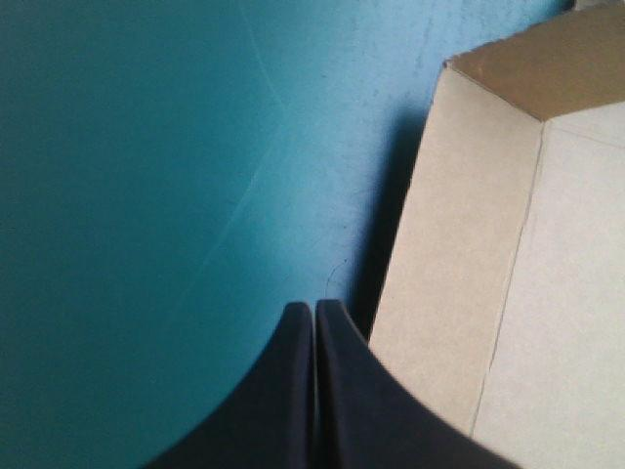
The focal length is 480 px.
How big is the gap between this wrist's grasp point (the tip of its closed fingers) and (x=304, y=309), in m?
0.014

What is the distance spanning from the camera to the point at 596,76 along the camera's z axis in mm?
246

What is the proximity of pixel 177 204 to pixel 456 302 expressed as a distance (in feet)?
0.611

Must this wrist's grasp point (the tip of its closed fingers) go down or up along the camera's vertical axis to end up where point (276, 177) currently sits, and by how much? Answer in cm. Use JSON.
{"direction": "up", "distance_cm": 5.2}

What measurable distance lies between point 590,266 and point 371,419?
1.021ft

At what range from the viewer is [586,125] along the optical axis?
324 millimetres

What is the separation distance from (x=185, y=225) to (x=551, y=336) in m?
0.248

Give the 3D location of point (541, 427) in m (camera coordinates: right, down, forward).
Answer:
(0.152, 0.142, 0.318)

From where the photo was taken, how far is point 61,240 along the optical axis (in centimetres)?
28.5

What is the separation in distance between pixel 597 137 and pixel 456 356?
0.568 feet

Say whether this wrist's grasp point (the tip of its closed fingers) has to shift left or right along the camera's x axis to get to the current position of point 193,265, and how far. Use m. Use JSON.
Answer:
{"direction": "left", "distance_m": 0.072}

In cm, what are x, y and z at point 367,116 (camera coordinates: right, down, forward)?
(3.8, -6.0, 31.0)

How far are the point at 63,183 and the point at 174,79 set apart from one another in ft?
0.295

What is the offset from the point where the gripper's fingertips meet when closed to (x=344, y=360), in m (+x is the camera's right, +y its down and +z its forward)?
(0.005, -0.005, -0.033)

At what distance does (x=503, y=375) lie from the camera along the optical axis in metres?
0.316

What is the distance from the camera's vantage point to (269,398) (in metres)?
0.076

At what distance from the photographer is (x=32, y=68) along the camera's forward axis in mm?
287

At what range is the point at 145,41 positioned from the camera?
11.65 inches

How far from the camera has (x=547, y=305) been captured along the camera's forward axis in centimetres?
32.0

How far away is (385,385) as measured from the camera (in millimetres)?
79

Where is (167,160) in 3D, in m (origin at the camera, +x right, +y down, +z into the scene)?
(-0.086, -0.030, 0.296)

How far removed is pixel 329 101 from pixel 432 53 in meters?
0.075
